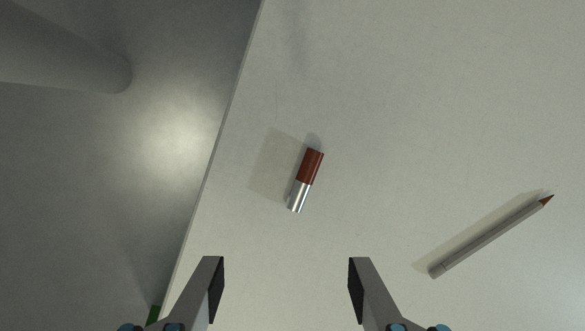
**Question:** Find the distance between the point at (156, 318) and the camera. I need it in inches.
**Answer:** 34.3 inches

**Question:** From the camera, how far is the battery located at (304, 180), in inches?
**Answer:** 10.6 inches

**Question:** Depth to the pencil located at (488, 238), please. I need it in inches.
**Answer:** 12.7 inches

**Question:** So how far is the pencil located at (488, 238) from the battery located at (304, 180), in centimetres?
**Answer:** 18.4 centimetres

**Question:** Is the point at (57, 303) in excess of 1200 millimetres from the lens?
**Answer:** no

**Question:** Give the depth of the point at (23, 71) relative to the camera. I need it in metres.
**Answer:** 0.387 metres

